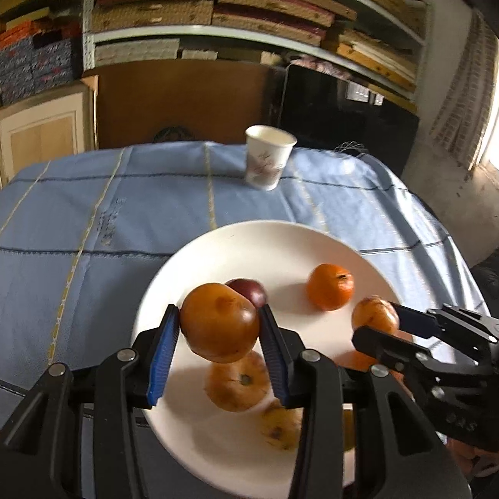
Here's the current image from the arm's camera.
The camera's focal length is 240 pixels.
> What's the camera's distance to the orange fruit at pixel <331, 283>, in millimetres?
It's about 192 millimetres away.
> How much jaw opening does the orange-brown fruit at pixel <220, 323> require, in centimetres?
I'd put it at 4.1 centimetres.
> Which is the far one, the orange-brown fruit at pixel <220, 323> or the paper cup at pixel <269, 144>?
The farther one is the paper cup.
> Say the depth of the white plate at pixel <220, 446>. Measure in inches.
4.8 inches, roughly.
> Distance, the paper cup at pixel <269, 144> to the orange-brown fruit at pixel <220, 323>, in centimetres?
It's about 26.5 centimetres.
